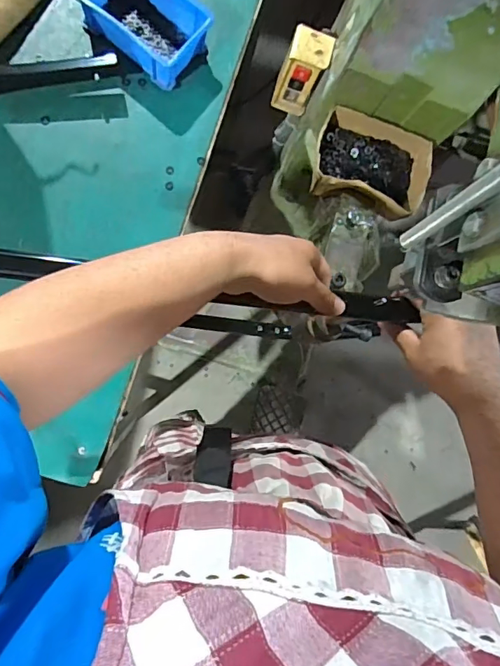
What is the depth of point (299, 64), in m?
0.611
